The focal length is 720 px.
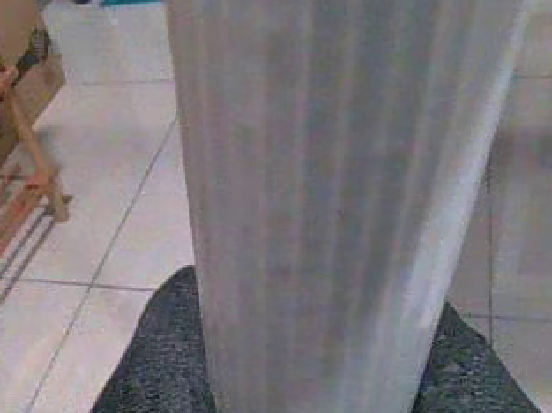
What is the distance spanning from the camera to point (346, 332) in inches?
2.23

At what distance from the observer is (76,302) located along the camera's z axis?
1.036 meters

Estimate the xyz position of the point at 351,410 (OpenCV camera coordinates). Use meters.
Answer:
(0.007, 0.018, 0.062)

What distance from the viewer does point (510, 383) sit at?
70 millimetres

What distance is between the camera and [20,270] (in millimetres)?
1114

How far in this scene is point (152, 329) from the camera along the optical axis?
7.4 centimetres

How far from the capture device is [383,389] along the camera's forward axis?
0.062 m

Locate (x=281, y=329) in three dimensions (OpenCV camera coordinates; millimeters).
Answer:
(0, 10, 57)

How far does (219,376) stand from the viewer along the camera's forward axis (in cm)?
6.5

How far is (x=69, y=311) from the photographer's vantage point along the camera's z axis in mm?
1027

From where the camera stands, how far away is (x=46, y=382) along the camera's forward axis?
0.938 metres

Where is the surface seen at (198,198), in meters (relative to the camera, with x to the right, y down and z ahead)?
(-0.006, -0.001, 0.056)
